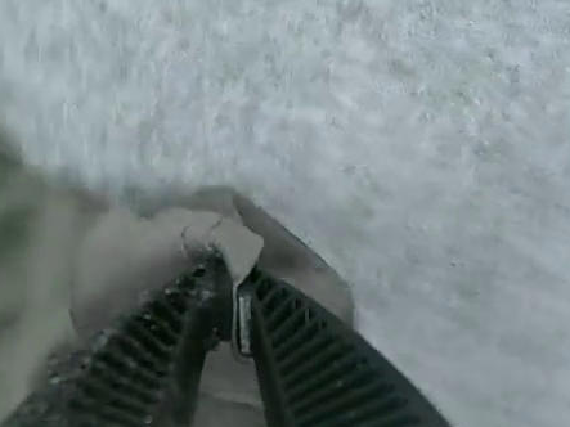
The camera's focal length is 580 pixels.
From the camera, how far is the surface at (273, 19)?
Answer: It's about 243 millimeters away.
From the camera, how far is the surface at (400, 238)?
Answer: It's about 250 millimeters away.
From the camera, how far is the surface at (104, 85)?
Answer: It's about 223 millimeters away.
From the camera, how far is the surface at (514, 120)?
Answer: It's about 269 millimeters away.
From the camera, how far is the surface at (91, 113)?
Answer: It's about 221 millimeters away.
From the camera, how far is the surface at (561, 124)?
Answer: It's about 275 millimeters away.
